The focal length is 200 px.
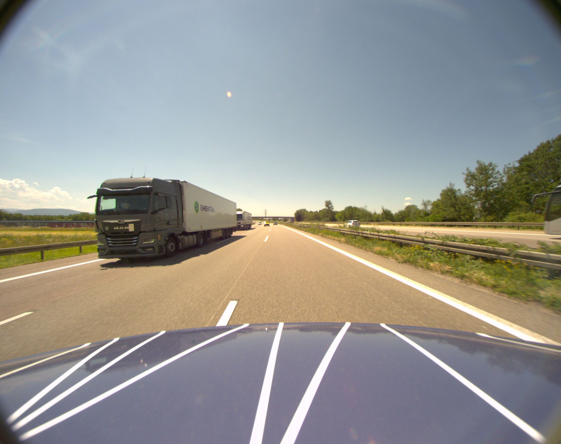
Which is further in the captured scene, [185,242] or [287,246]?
[287,246]

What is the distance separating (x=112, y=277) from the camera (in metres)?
6.55

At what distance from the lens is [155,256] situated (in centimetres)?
836

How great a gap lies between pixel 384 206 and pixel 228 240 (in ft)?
156

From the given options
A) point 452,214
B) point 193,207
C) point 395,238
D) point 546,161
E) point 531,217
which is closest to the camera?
point 395,238

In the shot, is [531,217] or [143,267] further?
[531,217]

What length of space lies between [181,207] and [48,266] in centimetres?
628

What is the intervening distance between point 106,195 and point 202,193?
18.2 ft

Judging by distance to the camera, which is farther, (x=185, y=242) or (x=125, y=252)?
(x=185, y=242)

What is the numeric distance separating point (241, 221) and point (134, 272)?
32.5 m

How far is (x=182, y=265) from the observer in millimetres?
8189

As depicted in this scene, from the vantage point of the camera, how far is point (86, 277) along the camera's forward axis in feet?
22.4

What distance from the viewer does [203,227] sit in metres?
13.5

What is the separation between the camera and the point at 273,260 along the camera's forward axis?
8.49 m

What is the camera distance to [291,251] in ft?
35.5

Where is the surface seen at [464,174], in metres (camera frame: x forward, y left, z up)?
(28.94, -26.90, 7.21)

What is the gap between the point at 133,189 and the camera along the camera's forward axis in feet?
27.6

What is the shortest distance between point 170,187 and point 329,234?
13.5 meters

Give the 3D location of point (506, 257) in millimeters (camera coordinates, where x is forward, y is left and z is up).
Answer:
(4577, -5238, -765)

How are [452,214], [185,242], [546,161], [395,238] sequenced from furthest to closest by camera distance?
1. [546,161]
2. [452,214]
3. [185,242]
4. [395,238]

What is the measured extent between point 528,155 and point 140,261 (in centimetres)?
7012

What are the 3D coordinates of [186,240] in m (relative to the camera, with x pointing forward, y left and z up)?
(11.13, 5.36, -0.89)

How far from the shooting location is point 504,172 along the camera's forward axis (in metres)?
27.3
